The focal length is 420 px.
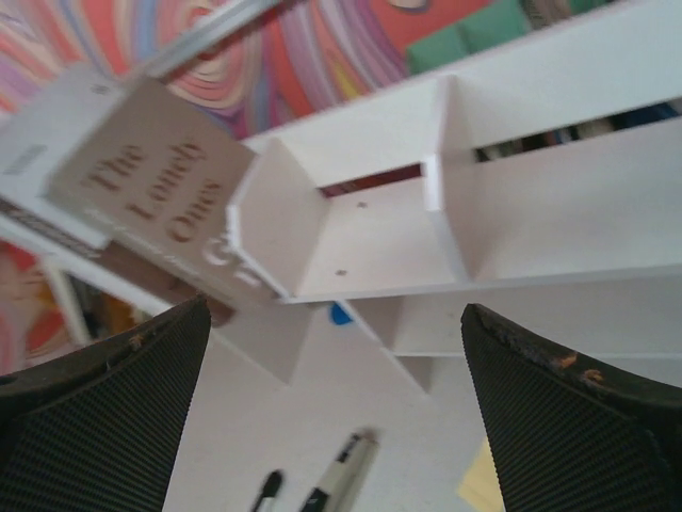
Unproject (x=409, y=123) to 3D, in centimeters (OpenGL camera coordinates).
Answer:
(6.5, 12.9, -39.5)

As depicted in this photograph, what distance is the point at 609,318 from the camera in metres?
0.396

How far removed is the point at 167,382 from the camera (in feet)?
0.372

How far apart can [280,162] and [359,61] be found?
32.8 cm

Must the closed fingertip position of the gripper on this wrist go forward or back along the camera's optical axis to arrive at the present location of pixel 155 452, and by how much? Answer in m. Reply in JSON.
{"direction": "back", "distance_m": 0.043}

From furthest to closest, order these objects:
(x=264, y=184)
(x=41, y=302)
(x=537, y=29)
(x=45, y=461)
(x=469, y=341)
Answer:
1. (x=41, y=302)
2. (x=537, y=29)
3. (x=264, y=184)
4. (x=469, y=341)
5. (x=45, y=461)

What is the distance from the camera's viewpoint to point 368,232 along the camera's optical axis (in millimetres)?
450

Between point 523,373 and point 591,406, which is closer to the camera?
point 591,406

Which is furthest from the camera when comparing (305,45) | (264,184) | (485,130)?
(305,45)

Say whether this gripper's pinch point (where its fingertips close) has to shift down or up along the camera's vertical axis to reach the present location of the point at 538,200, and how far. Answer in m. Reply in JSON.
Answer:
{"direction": "up", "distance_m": 0.069}

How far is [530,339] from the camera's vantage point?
0.104m

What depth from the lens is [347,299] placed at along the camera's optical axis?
0.425 metres

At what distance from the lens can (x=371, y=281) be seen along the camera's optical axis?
0.403 metres

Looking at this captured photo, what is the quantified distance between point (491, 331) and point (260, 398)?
2.151 feet

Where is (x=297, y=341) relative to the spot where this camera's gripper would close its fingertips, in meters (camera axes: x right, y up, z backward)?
(-0.072, -0.124, -0.586)

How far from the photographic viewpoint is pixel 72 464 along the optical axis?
7.4 cm

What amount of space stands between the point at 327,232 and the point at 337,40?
13.88 inches

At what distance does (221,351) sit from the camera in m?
0.845

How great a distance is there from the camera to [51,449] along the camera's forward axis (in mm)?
68

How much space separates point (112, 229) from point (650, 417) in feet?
1.334

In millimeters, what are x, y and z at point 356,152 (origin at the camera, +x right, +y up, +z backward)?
(17, 113, -439)

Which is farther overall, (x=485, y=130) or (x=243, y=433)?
(x=243, y=433)

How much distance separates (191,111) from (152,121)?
44 mm

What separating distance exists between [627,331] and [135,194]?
0.464 m

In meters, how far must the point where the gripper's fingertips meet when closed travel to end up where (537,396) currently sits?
0.073

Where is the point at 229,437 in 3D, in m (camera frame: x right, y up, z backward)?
(-0.183, -0.294, -0.697)

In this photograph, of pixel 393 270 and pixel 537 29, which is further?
pixel 537 29
